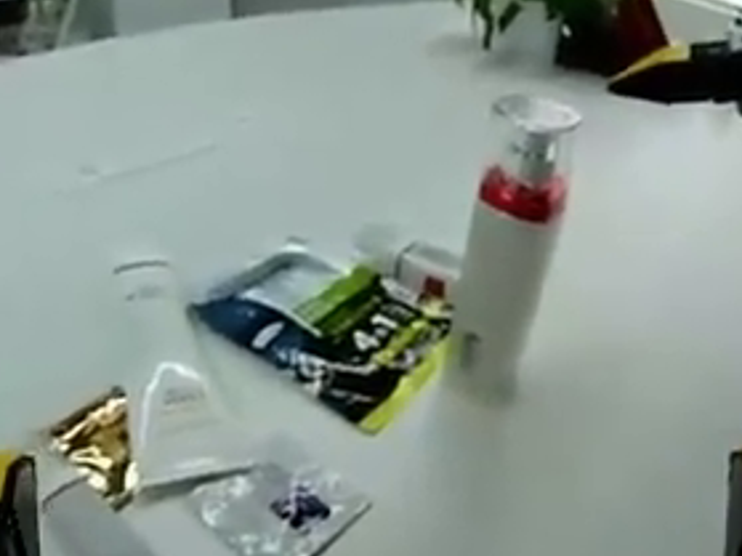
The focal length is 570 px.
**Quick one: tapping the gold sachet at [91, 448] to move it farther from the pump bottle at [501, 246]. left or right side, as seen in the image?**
right

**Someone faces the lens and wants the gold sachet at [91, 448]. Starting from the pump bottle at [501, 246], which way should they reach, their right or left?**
right

